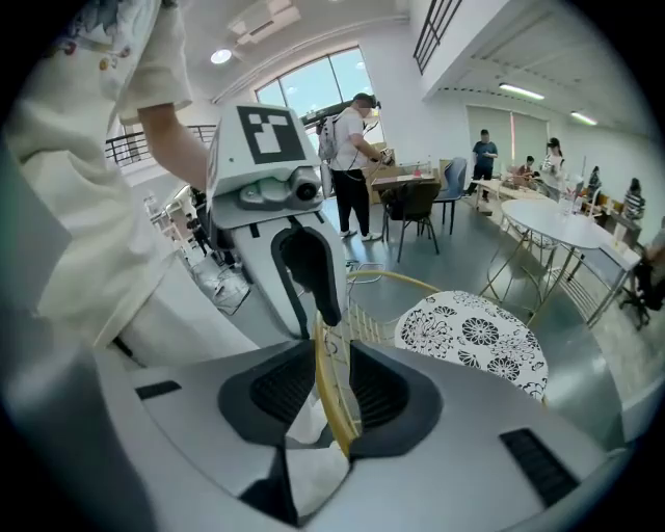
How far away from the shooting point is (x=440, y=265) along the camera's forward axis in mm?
1155

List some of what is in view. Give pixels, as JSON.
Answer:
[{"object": "round black-and-white floral cushion", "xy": [473, 338]}]

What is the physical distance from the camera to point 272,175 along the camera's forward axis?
0.114m

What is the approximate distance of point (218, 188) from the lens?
91 mm

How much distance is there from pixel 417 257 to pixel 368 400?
4.686ft

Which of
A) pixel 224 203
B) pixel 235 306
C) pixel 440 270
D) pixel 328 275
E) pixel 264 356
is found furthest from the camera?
pixel 235 306

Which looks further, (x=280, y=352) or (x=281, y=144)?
(x=281, y=144)

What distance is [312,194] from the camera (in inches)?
5.49

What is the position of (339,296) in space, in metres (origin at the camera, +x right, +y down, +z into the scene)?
(0.006, 0.030, 0.142)

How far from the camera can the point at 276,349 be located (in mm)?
84

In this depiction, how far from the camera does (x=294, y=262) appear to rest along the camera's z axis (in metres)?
0.175

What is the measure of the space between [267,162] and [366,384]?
6.65 inches

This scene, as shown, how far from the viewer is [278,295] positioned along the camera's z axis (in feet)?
0.364

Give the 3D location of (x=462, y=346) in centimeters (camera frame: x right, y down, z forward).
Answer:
(28.9, 18.3, 26.5)

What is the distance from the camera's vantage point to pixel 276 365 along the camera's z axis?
67mm

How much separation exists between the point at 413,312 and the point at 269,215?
371 millimetres

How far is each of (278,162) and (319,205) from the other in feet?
0.203

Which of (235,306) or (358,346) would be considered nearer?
(358,346)
